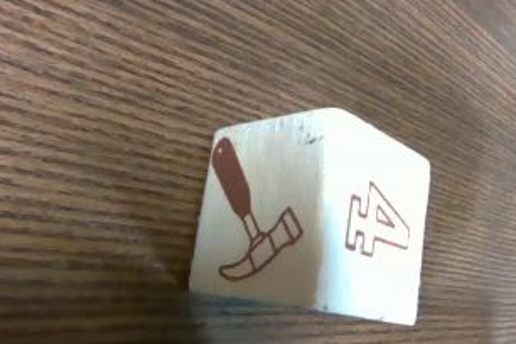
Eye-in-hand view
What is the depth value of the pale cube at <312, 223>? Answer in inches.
Estimated at 3.1in.

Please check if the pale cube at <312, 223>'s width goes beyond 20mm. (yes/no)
Yes

